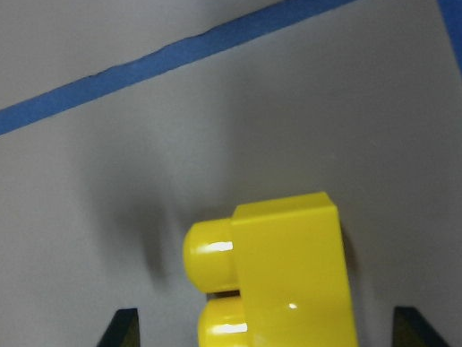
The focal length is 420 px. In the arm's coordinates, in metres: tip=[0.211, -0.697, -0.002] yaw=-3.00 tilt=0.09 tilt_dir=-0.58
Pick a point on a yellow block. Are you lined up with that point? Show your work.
Yellow block: pixel (292, 290)
Spot straight below the gripper: (268, 312)
Offset right in the image ≈ 0.009 m
Offset up in the image ≈ 0.018 m
Image right, in the arm's axes = (cos(yaw), sin(yaw)) = (cos(-3.00), sin(-3.00)) = (-0.990, -0.141)
Image up, in the arm's axes = (-sin(yaw), cos(yaw)) = (0.141, -0.990)
Move = offset right * image right + offset up * image up = 0.009 * (-0.990, -0.141) + 0.018 * (0.141, -0.990) = (-0.006, -0.019) m
Target = tip + move = (0.211, -0.697) + (-0.006, -0.019) = (0.205, -0.716) m
Distance to move = sqrt((-0.006)^2 + (-0.019)^2) = 0.01992 m
Lined up (within 0.02 m)? 0.01992 < 0.02, so yes
